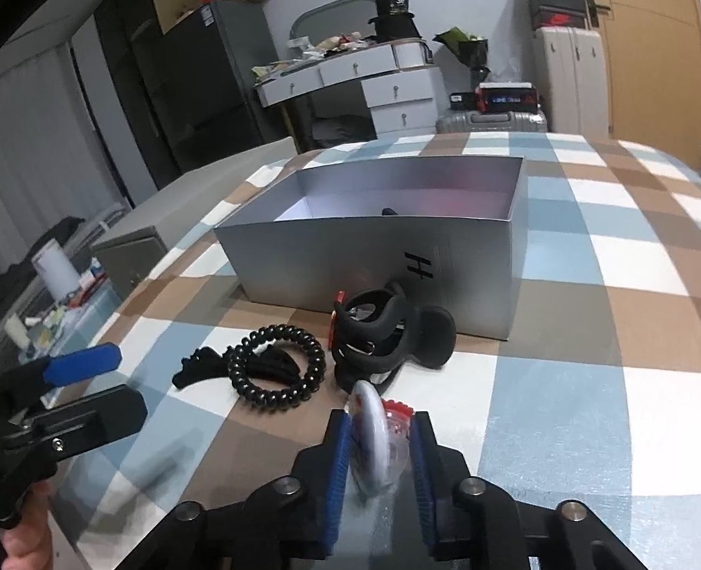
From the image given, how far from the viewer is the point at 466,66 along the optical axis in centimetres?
147.8

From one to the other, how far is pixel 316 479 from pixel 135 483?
142 millimetres

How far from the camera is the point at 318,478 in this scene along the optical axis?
0.077m

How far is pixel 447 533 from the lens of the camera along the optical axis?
0.056m

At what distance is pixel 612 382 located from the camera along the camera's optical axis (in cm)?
11.0

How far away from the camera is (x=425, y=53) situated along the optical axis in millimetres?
1378

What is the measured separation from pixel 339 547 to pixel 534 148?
1.582 feet

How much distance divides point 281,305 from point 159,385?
0.346 feet

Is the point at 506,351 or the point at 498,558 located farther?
the point at 506,351

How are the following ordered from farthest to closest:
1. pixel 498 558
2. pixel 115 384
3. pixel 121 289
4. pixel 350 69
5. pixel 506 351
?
pixel 350 69 → pixel 121 289 → pixel 115 384 → pixel 506 351 → pixel 498 558

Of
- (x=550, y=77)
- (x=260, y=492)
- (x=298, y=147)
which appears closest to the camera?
(x=260, y=492)

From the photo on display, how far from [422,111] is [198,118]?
144.0cm

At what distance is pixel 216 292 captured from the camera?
277 mm

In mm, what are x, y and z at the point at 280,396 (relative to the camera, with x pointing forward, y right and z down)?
(149, -34, 51)

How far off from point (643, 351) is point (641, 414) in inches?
1.48

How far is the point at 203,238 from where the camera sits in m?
0.410

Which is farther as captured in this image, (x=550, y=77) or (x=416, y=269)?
(x=550, y=77)

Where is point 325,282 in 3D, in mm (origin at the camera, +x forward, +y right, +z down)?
(188, -14, -2)

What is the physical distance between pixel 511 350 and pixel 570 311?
0.150 ft

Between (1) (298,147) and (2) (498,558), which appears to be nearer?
(2) (498,558)

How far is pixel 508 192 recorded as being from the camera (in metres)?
0.194

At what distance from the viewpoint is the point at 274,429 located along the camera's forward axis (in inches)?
5.77

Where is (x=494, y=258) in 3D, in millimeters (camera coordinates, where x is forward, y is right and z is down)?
(126, 57, -12)
